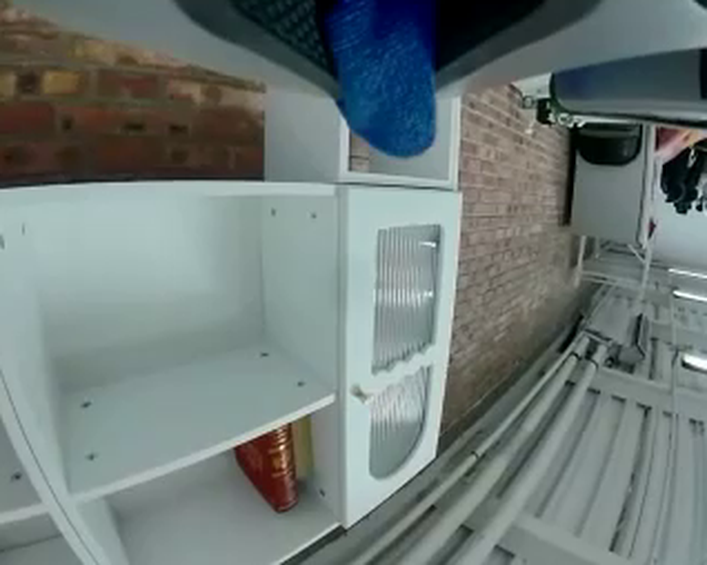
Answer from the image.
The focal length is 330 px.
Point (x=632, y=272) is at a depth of 2.6 m.
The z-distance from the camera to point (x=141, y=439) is 0.4 m.
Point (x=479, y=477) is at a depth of 1.4 m.
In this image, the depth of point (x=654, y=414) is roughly 2.1 m.
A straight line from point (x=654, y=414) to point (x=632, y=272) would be 1.3 m long.
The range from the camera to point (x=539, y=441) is 1.9 m.
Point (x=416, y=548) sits 1.1 m from the camera.
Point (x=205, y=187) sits 0.3 m from the camera.
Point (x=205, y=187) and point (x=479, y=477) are 1.7 m apart.
